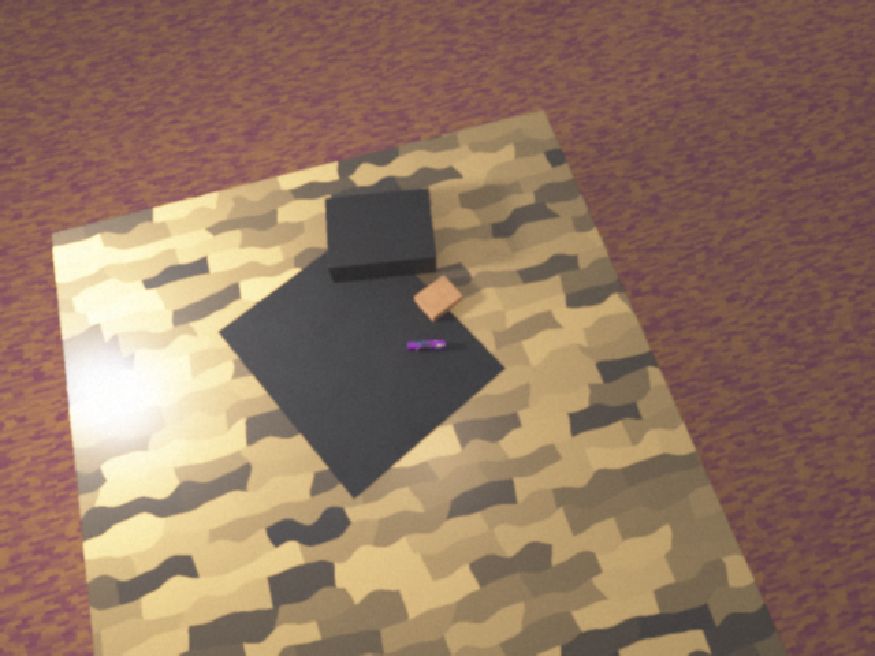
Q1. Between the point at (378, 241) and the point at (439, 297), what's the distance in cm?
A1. 14

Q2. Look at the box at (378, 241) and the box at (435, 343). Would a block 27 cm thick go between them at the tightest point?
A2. no

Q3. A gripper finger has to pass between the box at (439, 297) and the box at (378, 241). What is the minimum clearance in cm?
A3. 2

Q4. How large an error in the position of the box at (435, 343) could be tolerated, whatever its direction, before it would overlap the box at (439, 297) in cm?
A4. 4

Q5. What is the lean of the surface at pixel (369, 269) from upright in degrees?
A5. 2

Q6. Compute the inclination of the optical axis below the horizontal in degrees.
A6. 68

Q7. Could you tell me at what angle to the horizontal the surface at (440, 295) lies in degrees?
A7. 0

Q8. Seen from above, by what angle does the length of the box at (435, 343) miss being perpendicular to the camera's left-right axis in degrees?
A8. 87

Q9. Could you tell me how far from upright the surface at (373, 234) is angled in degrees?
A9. 90

